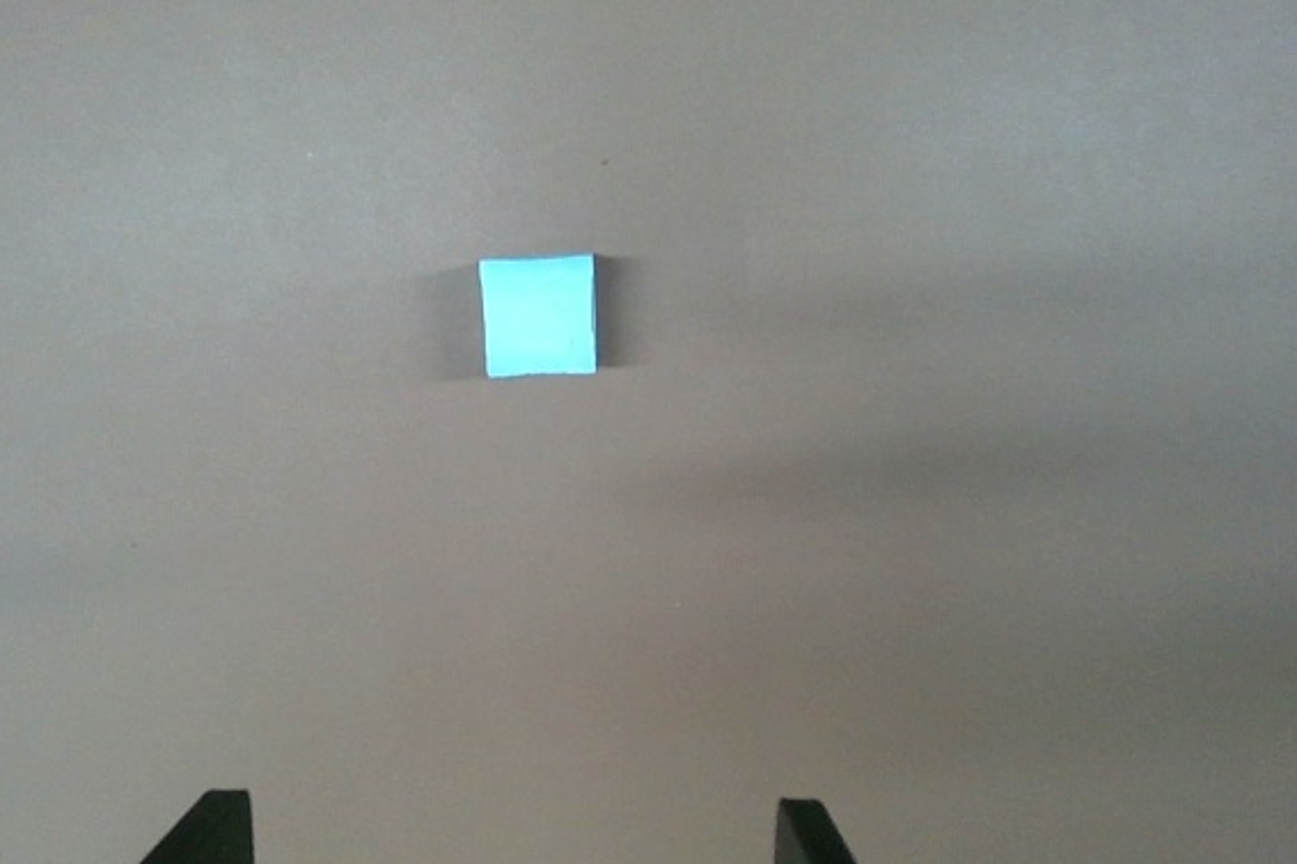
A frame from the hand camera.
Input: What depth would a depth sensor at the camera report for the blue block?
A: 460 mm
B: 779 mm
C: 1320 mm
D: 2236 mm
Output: A: 460 mm
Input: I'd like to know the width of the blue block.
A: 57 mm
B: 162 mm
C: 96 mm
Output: A: 57 mm
